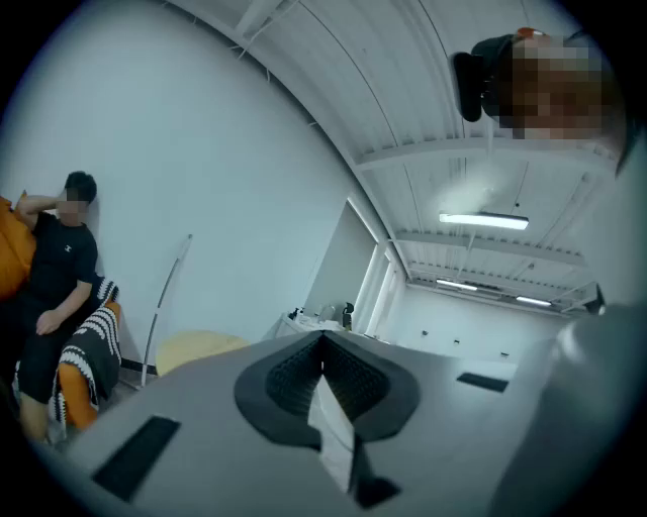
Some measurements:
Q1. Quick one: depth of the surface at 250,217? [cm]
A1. About 106.0 centimetres.

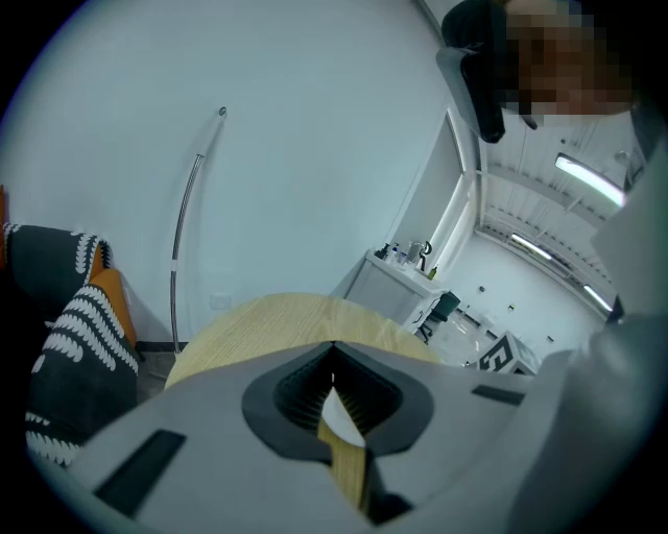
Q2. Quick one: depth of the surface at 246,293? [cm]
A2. About 71.1 centimetres.

